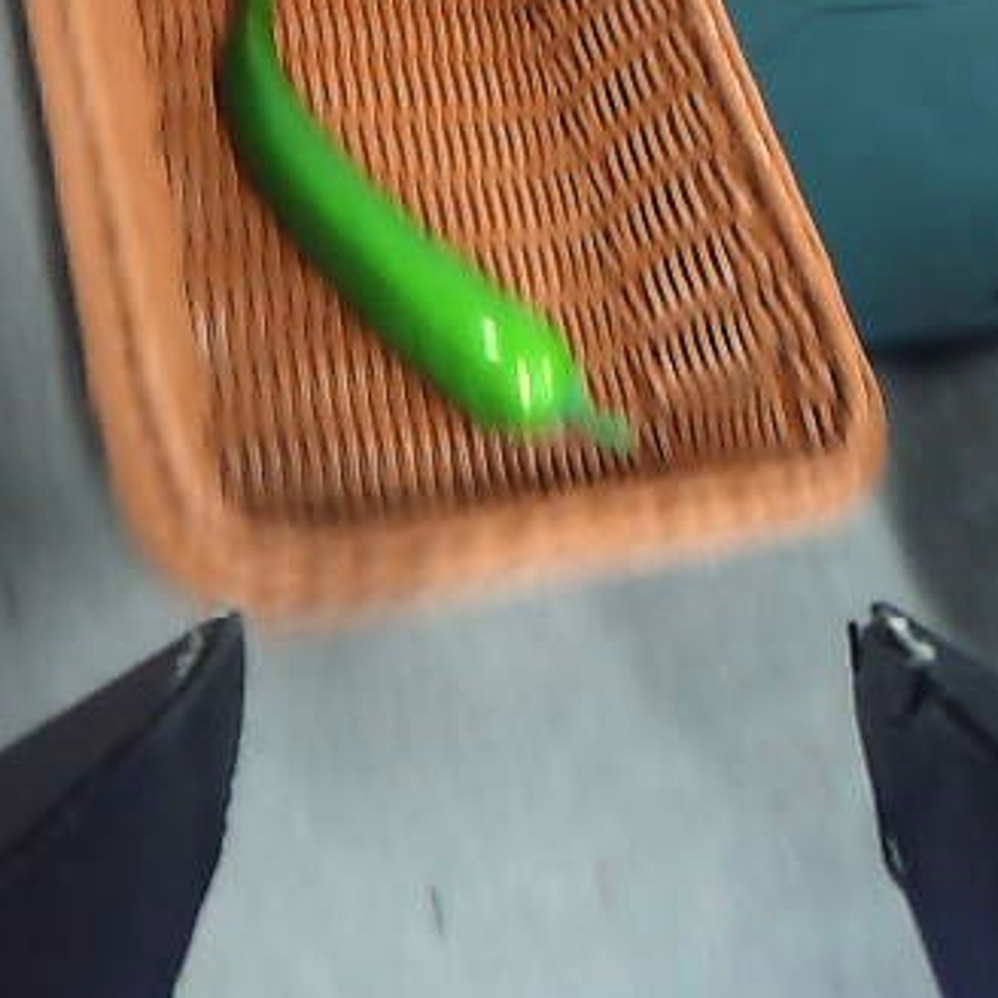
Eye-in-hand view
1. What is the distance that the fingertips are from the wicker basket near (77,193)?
219 mm.
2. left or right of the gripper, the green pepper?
Left.
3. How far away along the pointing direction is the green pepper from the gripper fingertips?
232 mm.
